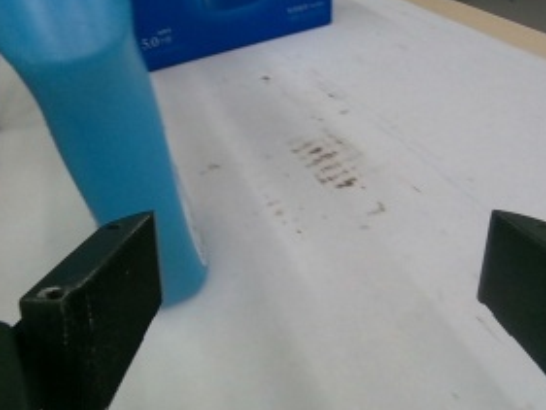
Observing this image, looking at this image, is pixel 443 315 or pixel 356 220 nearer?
pixel 443 315

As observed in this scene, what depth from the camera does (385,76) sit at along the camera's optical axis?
0.41 metres

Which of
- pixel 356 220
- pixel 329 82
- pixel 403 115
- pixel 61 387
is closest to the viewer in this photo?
pixel 61 387

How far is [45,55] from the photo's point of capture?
13.9 centimetres

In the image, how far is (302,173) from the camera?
311 millimetres

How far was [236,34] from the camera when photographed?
18.65 inches

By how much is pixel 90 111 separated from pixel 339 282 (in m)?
0.15

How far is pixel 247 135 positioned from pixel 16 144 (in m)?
0.21

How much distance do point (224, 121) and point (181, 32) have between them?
0.14 meters

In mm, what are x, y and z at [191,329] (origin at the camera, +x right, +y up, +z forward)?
(-43, -66, 225)

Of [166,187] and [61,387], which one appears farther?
[166,187]

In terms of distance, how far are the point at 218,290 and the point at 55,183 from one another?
0.18 meters

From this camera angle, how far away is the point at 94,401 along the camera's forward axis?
0.07 metres

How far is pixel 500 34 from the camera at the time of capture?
1.518 ft

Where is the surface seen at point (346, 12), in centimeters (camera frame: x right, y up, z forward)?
(9.4, 24.5, 53.8)

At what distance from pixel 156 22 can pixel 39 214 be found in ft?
0.77

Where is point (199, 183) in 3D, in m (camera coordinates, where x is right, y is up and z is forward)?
(-0.054, 0.016, 0.313)

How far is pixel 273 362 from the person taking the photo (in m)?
0.21

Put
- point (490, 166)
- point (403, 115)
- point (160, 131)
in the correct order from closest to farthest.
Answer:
point (160, 131) → point (490, 166) → point (403, 115)

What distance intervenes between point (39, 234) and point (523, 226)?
0.29 m

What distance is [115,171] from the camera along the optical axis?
6.89 inches

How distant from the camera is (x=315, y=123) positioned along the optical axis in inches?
14.10
